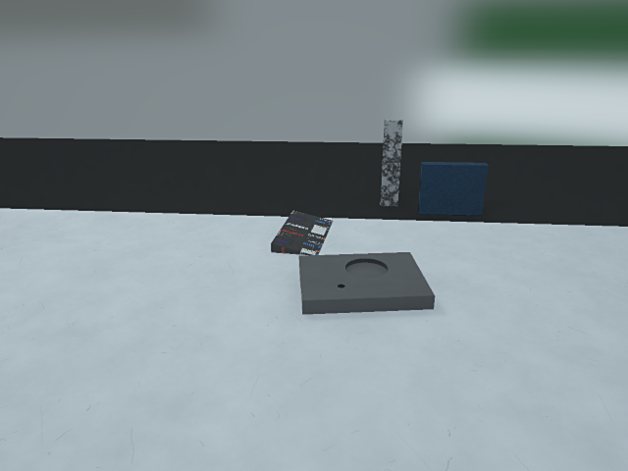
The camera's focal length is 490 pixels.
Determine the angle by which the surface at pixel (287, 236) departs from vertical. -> about 78°
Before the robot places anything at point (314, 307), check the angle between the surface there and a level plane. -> about 90°
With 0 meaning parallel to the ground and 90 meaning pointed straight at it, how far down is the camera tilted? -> about 23°
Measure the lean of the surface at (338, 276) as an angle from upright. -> about 90°
